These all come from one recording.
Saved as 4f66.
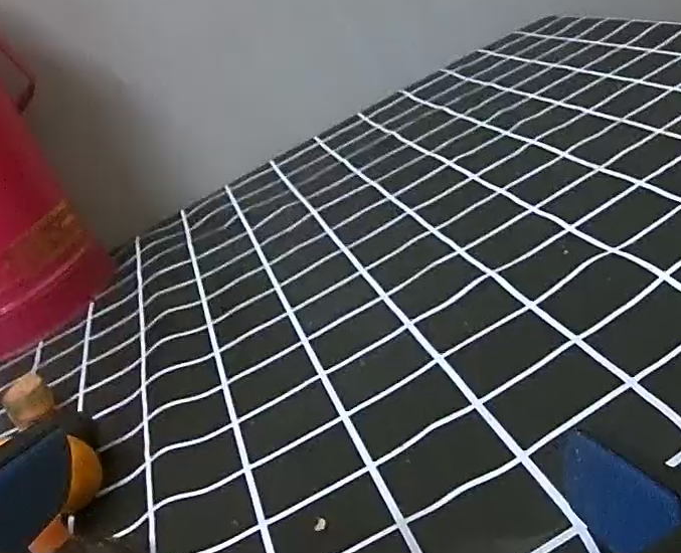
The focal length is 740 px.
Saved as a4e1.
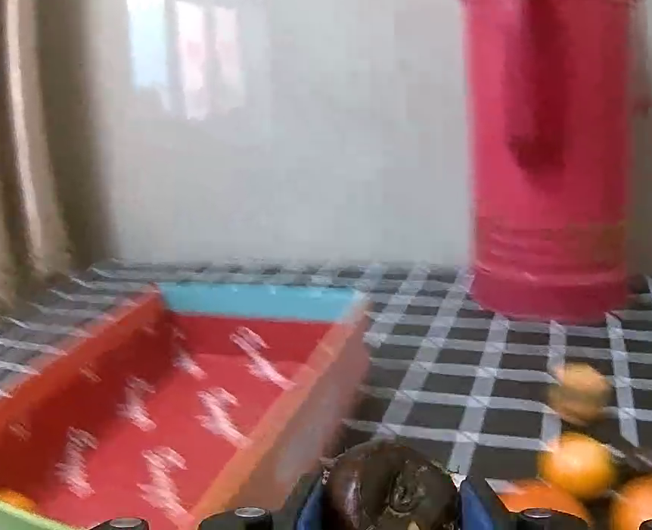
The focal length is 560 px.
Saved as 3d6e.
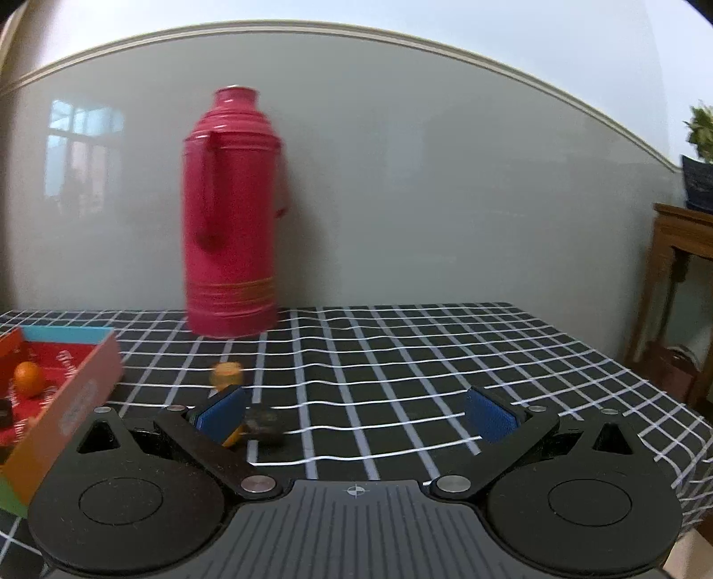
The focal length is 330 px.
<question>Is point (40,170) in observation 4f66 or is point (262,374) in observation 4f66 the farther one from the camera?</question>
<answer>Point (40,170) in observation 4f66.</answer>
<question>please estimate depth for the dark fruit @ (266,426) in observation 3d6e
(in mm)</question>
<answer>245 millimeters.</answer>
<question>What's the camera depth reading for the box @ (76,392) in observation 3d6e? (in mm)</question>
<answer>202 millimeters.</answer>
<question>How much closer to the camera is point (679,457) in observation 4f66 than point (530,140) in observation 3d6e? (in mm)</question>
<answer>394 millimeters.</answer>
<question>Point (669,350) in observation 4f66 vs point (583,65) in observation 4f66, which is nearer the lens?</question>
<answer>Point (669,350) in observation 4f66.</answer>
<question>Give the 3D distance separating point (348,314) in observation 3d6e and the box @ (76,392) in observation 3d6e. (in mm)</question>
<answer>433 millimeters.</answer>
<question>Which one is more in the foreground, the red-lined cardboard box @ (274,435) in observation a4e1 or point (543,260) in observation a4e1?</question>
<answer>The red-lined cardboard box @ (274,435) in observation a4e1.</answer>
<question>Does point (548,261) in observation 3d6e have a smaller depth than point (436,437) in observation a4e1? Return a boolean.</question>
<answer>False</answer>
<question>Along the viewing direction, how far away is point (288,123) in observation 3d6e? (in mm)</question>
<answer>504 millimeters.</answer>
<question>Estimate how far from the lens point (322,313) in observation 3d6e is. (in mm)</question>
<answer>559 millimeters.</answer>
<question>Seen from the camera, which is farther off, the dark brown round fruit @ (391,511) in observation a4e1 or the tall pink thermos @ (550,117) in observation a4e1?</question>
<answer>The tall pink thermos.</answer>
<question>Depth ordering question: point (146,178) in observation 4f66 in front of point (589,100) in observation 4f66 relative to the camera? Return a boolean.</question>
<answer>False</answer>
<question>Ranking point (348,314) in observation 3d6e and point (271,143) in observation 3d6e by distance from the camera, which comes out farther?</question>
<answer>Point (348,314) in observation 3d6e.</answer>
